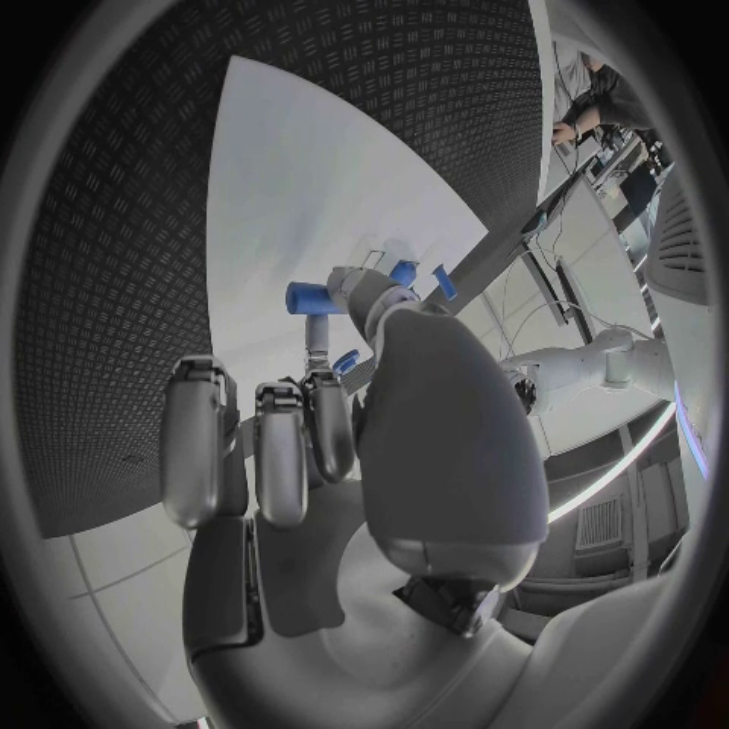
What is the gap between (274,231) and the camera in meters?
0.10

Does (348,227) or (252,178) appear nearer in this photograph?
(252,178)

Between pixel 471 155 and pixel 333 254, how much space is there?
0.470 ft

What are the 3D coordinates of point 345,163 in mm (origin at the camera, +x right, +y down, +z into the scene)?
(-8, -86, 91)

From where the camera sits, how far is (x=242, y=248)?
95mm

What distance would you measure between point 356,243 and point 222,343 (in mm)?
126

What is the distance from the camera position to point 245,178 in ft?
0.22

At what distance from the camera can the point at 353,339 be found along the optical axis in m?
0.34

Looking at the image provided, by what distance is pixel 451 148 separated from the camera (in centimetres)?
11.4

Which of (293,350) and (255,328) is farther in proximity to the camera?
(293,350)

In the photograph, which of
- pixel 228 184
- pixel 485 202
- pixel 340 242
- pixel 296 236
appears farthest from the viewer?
pixel 485 202

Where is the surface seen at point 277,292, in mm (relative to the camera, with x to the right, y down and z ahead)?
(-62, -41, 141)

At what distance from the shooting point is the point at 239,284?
0.368 ft

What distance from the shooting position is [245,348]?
0.551 ft

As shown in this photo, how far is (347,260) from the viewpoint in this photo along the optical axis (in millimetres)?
161

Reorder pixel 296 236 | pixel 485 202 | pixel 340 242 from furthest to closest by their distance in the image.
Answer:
pixel 485 202, pixel 340 242, pixel 296 236

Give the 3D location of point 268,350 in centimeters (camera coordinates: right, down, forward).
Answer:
(-9.5, -0.9, 19.6)

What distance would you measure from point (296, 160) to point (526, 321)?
1684mm

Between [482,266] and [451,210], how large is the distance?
1.482ft

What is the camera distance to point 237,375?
0.19m

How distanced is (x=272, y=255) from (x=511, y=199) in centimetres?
36.9

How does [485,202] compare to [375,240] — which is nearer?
[375,240]

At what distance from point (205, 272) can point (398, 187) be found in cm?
13.6
